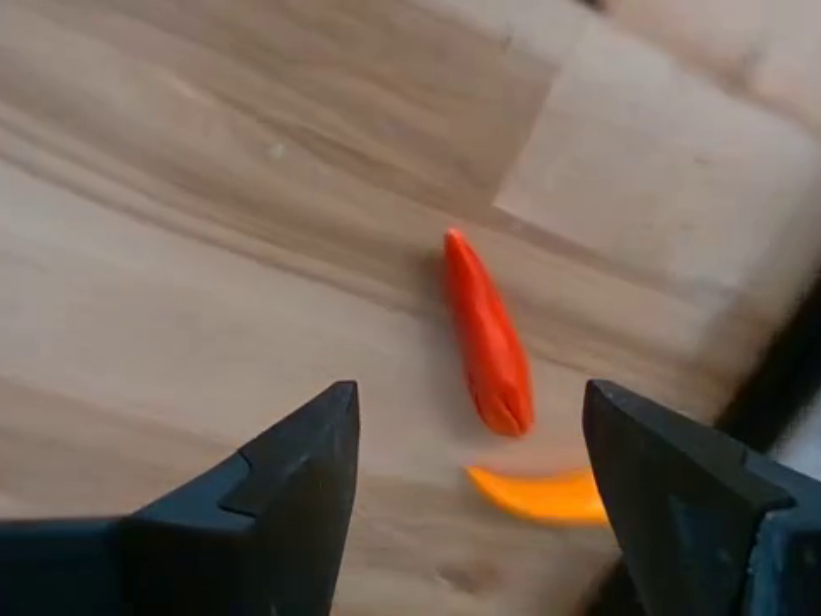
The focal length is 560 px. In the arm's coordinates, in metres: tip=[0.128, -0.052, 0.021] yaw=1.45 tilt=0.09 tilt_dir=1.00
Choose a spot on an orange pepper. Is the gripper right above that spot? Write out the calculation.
Orange pepper: pixel (539, 497)
Where the gripper would land: (463, 329)
Error right in the picture ≈ 0.025 m
Error up in the picture ≈ -0.054 m
Picture right, in the arm's axes = (cos(yaw), sin(yaw)) = (cos(1.45), sin(1.45)) = (0.121, 0.993)
Picture up, in the arm's axes = (-sin(yaw), cos(yaw)) = (-0.993, 0.121)
Move = error right × picture right + error up × picture up = 0.025 × (0.121, 0.993) + (-0.054) × (-0.993, 0.121) = (0.057, 0.018) m
Target = tip + move = (0.128, -0.052) + (0.057, 0.018) = (0.185, -0.034) m
Length of the move = √(0.057² + 0.018²) = 0.060 m
Lined up (within 0.02 m)? 0.060 ≥ 0.02, so no
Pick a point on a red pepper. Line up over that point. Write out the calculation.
Red pepper: pixel (484, 356)
Where the gripper would land: (463, 329)
Error right in the picture ≈ 0.006 m
Error up in the picture ≈ -0.007 m
Picture right, in the arm's axes = (cos(yaw), sin(yaw)) = (cos(1.45), sin(1.45)) = (0.121, 0.993)
Picture up, in the arm's axes = (-sin(yaw), cos(yaw)) = (-0.993, 0.121)
Move = error right × picture right + error up × picture up = 0.006 × (0.121, 0.993) + (-0.007) × (-0.993, 0.121) = (0.008, 0.005) m
Target = tip + move = (0.128, -0.052) + (0.008, 0.005) = (0.136, -0.047) m
Length of the move = √(0.008² + 0.005²) = 0.009 m
Lined up to begin with (within 0.02 m)? 0.009 < 0.02, so yes
